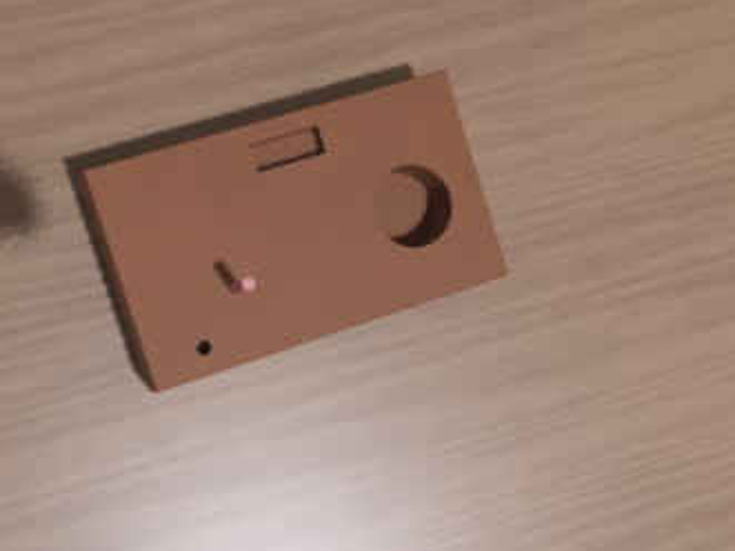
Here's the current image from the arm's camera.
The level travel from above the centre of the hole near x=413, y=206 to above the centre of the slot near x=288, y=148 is 51 mm.
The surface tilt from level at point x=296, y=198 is 0 degrees.
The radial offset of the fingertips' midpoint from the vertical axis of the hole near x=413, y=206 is 133 mm.
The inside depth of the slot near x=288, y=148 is 8 mm.
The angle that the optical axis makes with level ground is 73 degrees.
